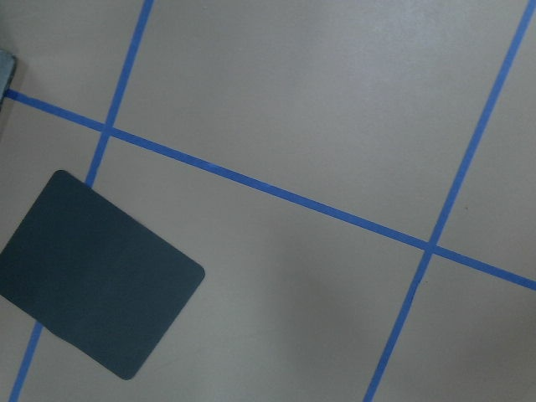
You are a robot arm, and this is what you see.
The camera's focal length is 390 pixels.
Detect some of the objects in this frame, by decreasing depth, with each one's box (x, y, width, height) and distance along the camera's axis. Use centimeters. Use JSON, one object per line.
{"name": "black mouse pad", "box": [0, 171, 204, 208], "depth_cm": 45.0}
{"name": "gray object", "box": [0, 49, 16, 57], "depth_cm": 42.3}

